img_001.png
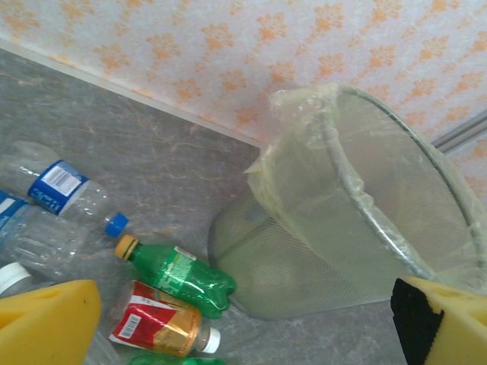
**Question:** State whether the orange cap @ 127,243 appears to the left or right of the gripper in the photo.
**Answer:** Left.

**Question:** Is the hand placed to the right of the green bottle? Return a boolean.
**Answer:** True

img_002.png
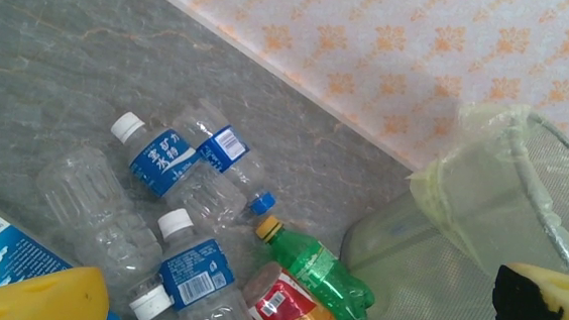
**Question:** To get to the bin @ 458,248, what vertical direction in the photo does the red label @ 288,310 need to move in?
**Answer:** Up.

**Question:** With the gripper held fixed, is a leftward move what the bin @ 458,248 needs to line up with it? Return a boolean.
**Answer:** True

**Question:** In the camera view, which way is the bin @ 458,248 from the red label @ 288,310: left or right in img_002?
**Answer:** Right.

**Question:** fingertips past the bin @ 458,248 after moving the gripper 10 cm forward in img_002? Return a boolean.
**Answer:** False

